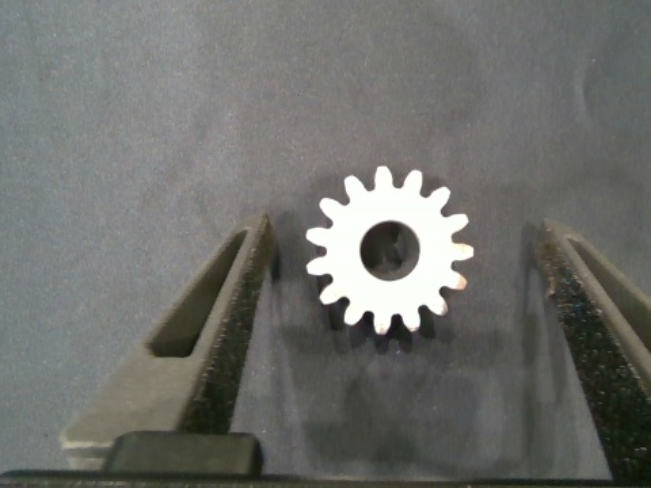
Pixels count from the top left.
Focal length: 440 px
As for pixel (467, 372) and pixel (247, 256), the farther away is pixel (467, 372).
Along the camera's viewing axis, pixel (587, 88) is 13 cm out.
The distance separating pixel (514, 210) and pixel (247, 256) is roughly 8 cm.
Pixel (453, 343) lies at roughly 13 cm from the camera.
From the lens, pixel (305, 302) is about 14 cm away.
